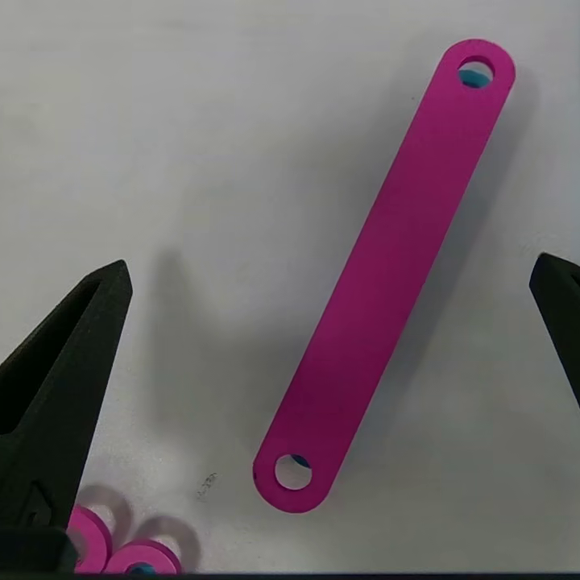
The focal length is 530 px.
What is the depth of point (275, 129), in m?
0.15
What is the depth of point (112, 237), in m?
0.15
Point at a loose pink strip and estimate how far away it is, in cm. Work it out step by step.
Pixel: (386, 274)
Opposite edges: (276, 508), (491, 42)
Size in pixels = sqrt((491 - 276)^2 + (508 - 42)^2) = 513 px
Actual size: about 13.0 cm
Depth = focal length * actual size / size in pixels = 530 * 13.0 / 513 = 13.4 cm
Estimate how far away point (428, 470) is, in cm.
13.6
